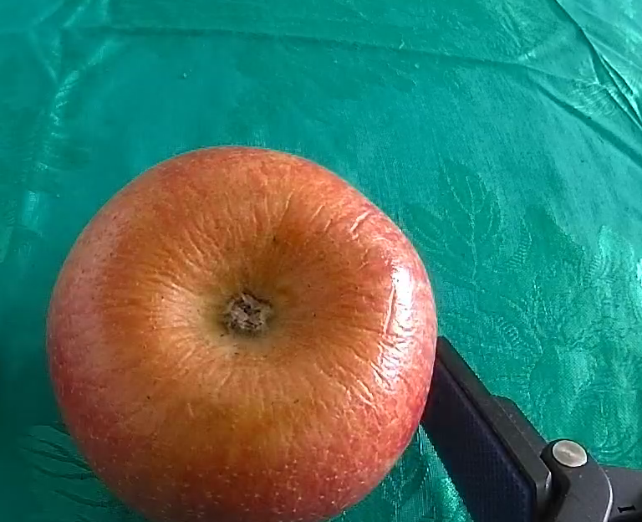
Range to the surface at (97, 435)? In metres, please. 0.067 metres
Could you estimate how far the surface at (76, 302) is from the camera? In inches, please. 2.8 inches
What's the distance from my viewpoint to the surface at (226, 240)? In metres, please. 0.076 metres
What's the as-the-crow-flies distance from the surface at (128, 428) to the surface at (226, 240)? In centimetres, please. 3.1 centimetres
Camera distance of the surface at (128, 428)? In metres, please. 0.065 metres
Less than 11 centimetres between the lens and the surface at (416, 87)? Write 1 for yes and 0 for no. 0
